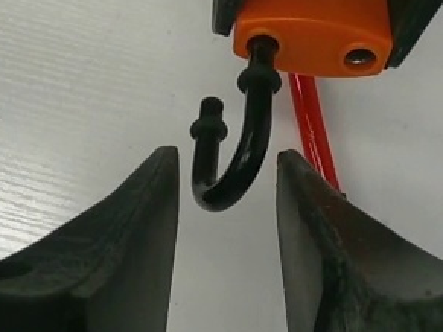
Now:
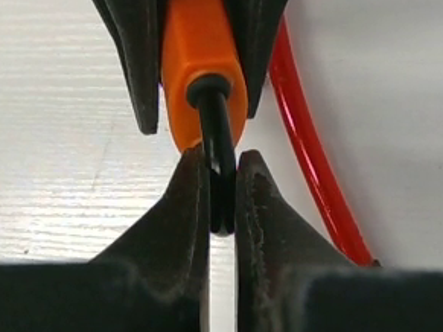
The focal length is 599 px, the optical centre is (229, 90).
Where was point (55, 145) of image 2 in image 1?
[53, 20]
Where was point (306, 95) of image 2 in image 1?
hidden
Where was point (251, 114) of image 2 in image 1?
moved
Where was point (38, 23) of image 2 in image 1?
out of view
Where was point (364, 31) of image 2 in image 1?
out of view
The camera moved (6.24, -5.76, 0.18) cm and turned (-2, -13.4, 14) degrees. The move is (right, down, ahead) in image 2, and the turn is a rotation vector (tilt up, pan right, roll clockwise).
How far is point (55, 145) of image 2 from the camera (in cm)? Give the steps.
Same point in image 1: (53, 20)
Lens distortion: small
With the camera's turn undone = (53, 20) rotated by (2, 13.4, -14) degrees = (183, 29)
Disparity in x = 183 − 55 = 128 px
Pixels from centre = 183 − 229 = -46 px
Depth = (focal length × move right − pixels from centre × move ahead) ÷ disparity = (599 × 6.24 − (-46) × 0.18) ÷ 128 = (3737.76 − (-8.28)) ÷ 128 = 3746.04 ÷ 128 = 29.3 cm
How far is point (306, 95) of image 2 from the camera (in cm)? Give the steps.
Same point in image 1: hidden, so can't triangulate
Estimated depth ≈ 28.6 cm
